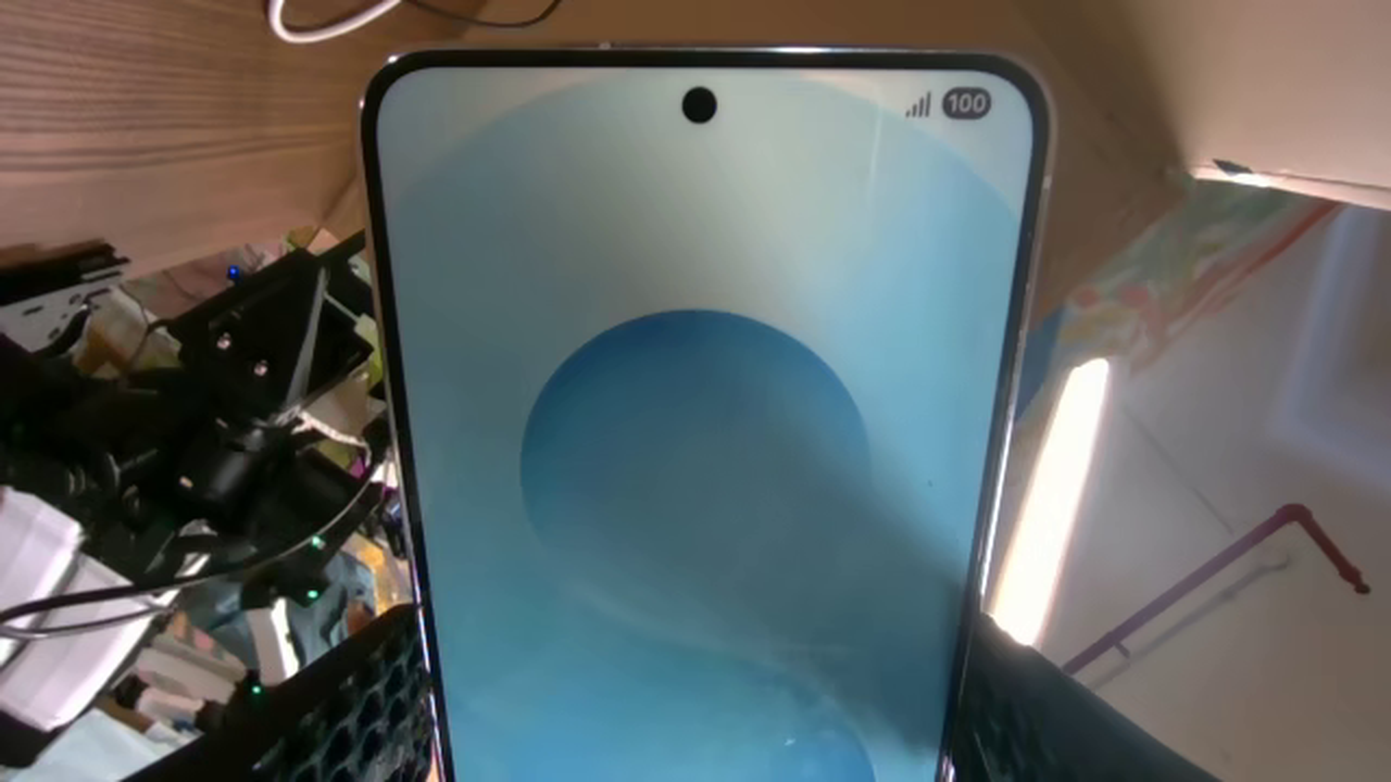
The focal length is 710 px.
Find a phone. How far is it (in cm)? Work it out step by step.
Location: (703, 237)
Opposite edges: (392, 415), (1007, 415)
Span in the image = 1007 - 392 = 615 px
Actual span: about 7.1 cm
Depth = focal length * actual span / span in the image = 710 * 7.1 / 615 = 8.2 cm
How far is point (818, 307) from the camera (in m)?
0.08
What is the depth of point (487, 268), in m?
0.08
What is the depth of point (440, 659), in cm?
9.0
